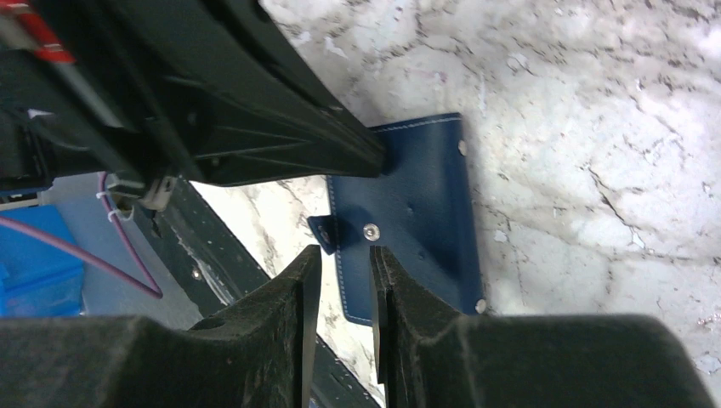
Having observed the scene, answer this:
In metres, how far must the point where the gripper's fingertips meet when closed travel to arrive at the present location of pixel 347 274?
0.060

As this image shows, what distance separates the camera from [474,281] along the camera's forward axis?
0.169 m

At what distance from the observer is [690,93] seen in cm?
11.7

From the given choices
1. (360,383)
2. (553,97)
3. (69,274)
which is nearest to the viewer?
(553,97)

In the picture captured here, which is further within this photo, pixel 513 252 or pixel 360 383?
pixel 360 383

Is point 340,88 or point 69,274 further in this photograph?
point 69,274

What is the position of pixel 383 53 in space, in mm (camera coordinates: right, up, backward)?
(10, 76, -181)

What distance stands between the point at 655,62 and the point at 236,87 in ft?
0.449

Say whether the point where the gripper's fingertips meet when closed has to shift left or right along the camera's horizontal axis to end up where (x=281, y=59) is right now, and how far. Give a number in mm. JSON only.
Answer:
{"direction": "left", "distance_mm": 22}

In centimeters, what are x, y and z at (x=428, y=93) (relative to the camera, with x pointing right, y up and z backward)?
(3.1, 5.3, -17.1)

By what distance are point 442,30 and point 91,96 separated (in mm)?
134

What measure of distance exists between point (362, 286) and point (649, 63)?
15.4 cm

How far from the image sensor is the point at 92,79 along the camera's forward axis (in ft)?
0.308

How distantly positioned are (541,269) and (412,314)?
104 mm

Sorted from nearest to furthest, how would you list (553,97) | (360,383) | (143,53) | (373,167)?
(143,53) < (553,97) < (373,167) < (360,383)

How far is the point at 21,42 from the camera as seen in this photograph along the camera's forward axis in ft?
0.274

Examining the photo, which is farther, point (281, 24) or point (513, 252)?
point (281, 24)

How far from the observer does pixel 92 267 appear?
60.2cm

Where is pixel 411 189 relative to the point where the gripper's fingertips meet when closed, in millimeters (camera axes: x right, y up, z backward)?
(29, 26, -22)

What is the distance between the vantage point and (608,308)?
146 millimetres

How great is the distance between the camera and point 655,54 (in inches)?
4.71

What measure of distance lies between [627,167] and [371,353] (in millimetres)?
178

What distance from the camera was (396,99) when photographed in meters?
0.183

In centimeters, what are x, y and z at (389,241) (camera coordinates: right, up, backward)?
(1.3, -1.8, -18.4)

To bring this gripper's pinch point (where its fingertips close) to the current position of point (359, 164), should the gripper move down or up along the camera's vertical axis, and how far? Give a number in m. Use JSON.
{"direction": "up", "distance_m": 0.037}

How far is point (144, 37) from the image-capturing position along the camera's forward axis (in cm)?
9.4

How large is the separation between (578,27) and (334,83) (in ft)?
0.389
